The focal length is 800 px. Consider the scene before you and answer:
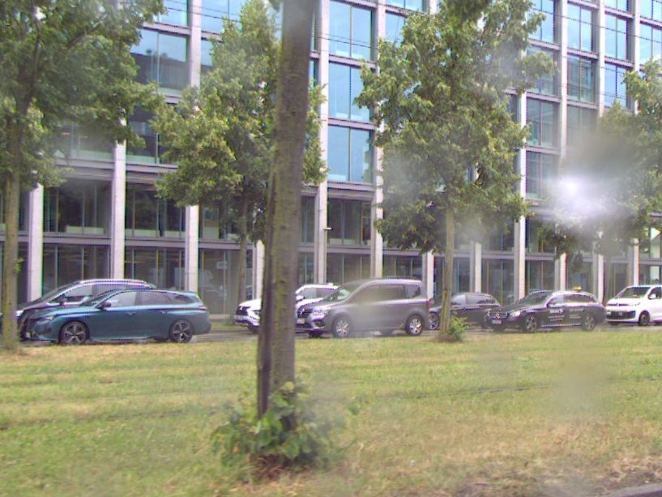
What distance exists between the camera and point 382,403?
8756mm

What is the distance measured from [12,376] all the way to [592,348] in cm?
1114

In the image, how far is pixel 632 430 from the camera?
703 centimetres

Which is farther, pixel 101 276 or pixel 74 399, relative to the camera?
pixel 101 276

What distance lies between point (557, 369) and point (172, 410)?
634cm

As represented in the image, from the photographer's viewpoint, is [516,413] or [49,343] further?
[49,343]

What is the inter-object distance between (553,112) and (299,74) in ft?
170

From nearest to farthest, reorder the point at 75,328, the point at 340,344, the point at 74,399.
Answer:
the point at 74,399, the point at 340,344, the point at 75,328

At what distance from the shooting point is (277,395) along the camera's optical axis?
17.3 ft

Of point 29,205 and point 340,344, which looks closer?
point 340,344

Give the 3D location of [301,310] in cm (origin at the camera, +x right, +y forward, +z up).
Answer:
(-20, 538, -41)

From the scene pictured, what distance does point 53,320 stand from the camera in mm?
19592

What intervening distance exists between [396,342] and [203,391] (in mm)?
8824

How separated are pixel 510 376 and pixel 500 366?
64.8 inches

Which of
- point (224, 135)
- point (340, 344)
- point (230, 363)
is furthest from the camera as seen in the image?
point (224, 135)

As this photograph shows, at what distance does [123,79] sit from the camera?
16047 millimetres

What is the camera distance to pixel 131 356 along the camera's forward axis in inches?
576

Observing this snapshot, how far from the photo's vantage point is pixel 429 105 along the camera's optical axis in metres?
21.9

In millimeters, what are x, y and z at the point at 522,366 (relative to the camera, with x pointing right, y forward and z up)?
(3192, 13107, -1879)

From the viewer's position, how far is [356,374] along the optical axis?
11.7 meters

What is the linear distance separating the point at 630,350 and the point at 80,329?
12.9 m

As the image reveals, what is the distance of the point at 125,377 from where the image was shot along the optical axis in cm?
1106

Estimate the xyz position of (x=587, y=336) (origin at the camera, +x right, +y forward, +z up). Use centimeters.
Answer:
(663, 2023, -218)
